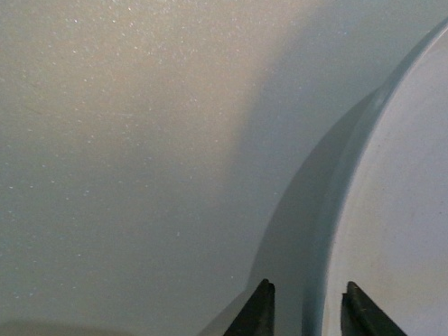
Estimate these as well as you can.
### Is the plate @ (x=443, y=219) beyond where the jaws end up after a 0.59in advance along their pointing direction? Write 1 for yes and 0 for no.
1

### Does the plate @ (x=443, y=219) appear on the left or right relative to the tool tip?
right

